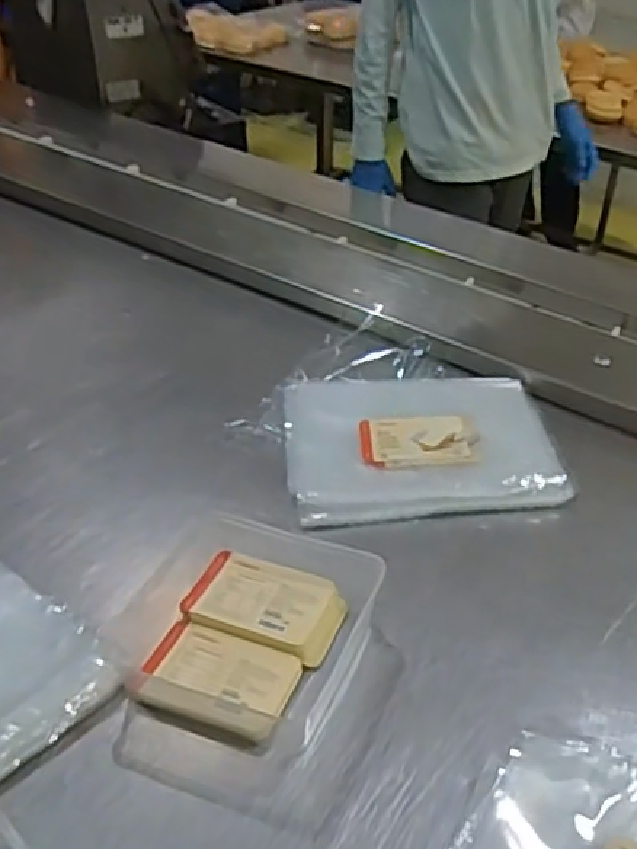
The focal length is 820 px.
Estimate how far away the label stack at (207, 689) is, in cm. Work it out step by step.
Opposite edges: (149, 655), (286, 706)
Actual span ≈ 13.0 cm
Span in pixels = sqrt((286 - 149)^2 + (706 - 655)^2) = 146 px
Distance from the camera = focal length * actual span / span in pixels = 820 * 13.0 / 146 = 73.0 cm
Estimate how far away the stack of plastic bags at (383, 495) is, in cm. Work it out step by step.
Opposite edges: (285, 459), (554, 444)
Actual span ≈ 33.7 cm
Span in pixels = sqrt((554 - 285)^2 + (459 - 444)^2) = 269 px
Distance from the camera = focal length * actual span / span in pixels = 820 * 33.7 / 269 = 102.7 cm
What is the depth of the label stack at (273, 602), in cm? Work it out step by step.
Opposite edges: (199, 576), (337, 634)
Actual span ≈ 14.5 cm
Span in pixels = sqrt((337 - 199)^2 + (634 - 576)^2) = 150 px
Distance from the camera = focal length * actual span / span in pixels = 820 * 14.5 / 150 = 79.3 cm
